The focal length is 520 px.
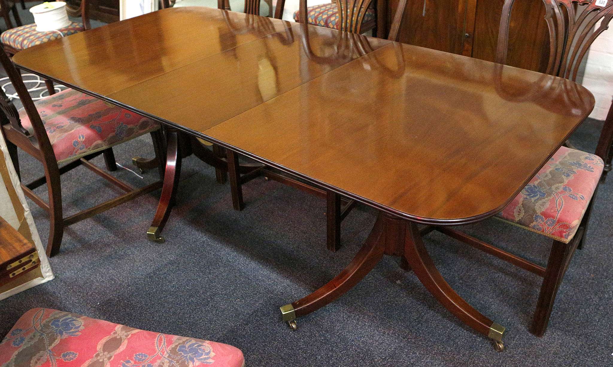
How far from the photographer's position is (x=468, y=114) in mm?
1393

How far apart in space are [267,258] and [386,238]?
565 mm

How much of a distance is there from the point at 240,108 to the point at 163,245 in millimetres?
836

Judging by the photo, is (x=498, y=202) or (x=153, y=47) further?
(x=153, y=47)

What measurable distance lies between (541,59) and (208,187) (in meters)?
1.76

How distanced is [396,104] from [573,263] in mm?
967

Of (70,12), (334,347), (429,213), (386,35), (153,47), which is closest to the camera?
(429,213)

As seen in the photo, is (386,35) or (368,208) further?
(386,35)

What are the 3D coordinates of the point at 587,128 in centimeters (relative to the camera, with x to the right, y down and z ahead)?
(148, -29, 274)

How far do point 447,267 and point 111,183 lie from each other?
158 cm

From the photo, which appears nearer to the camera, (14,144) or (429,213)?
(429,213)

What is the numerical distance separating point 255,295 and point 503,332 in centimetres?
81

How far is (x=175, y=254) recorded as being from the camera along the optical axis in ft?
6.68

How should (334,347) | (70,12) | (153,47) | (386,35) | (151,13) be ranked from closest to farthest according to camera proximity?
(334,347), (153,47), (151,13), (386,35), (70,12)

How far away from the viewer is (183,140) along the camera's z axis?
2.25 meters

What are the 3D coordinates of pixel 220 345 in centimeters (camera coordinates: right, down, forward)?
(-18, 34, 109)

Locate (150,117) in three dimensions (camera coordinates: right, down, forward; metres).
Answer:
(-0.45, -0.19, 1.50)

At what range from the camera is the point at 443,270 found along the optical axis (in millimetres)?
1889

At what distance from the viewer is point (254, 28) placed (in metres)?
2.21

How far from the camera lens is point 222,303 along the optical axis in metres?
1.79

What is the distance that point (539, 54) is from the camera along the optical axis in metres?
2.59

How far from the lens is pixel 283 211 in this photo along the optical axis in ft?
7.41

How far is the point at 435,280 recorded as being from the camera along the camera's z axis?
1604 mm
